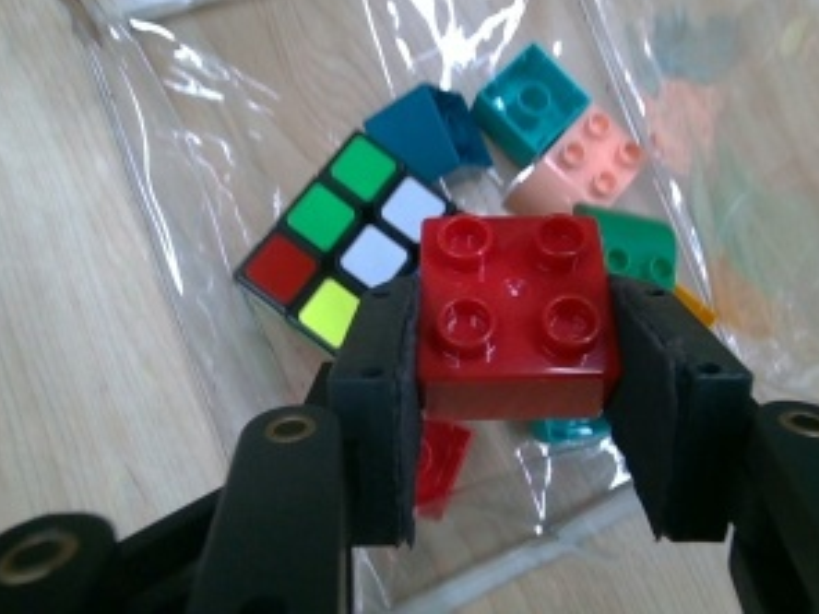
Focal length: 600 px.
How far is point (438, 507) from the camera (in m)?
0.217
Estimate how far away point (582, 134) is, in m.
0.229
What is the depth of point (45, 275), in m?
0.204
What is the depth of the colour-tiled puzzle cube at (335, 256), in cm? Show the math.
Actual size: about 5.2 cm
Edges: (286, 315), (407, 174)
Size in pixels = sqrt((407 - 286)^2 + (315 - 174)^2) = 186 px
Depth = focal length * actual size / size in pixels = 600 * 5.2 / 186 = 16.8 cm
